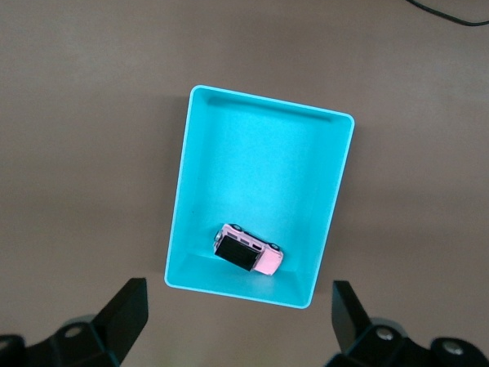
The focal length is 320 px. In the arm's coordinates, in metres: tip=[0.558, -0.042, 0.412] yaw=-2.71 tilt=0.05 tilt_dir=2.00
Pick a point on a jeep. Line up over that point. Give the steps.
Jeep: pixel (247, 251)
Spot straight below the gripper: (254, 168)
Gap right in the picture: about -0.014 m
Gap up in the picture: about -0.135 m
Picture right, in the arm's axes = (cos(yaw), sin(yaw)) = (cos(-2.71), sin(-2.71)) = (-0.908, -0.418)
Picture up, in the arm's axes = (-sin(yaw), cos(yaw)) = (0.418, -0.908)
Move = gap right * picture right + gap up * picture up = -0.014 * (-0.908, -0.418) + (-0.135) * (0.418, -0.908) = (-0.044, 0.128) m
New position = tip + move = (0.558, -0.042) + (-0.044, 0.128) = (0.514, 0.086) m
Length of the move = sqrt((-0.044)^2 + 0.128^2) = 0.135 m
Lined up to begin with (within 0.02 m)? 0.135 >= 0.02, so no
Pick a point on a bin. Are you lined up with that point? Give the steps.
Bin: pixel (306, 212)
Spot straight below the gripper: (254, 168)
Gap right in the picture: about 0.091 m
Gap up in the picture: about -0.079 m
Picture right, in the arm's axes = (cos(yaw), sin(yaw)) = (cos(-2.71), sin(-2.71)) = (-0.908, -0.418)
Picture up, in the arm's axes = (-sin(yaw), cos(yaw)) = (0.418, -0.908)
Move = gap right * picture right + gap up * picture up = 0.091 * (-0.908, -0.418) + (-0.079) * (0.418, -0.908) = (-0.116, 0.034) m
New position = tip + move = (0.558, -0.042) + (-0.116, 0.034) = (0.442, -0.008) m
Length of the move = sqrt((-0.116)^2 + 0.034^2) = 0.121 m
Lined up (within 0.02 m)? 0.121 >= 0.02, so no
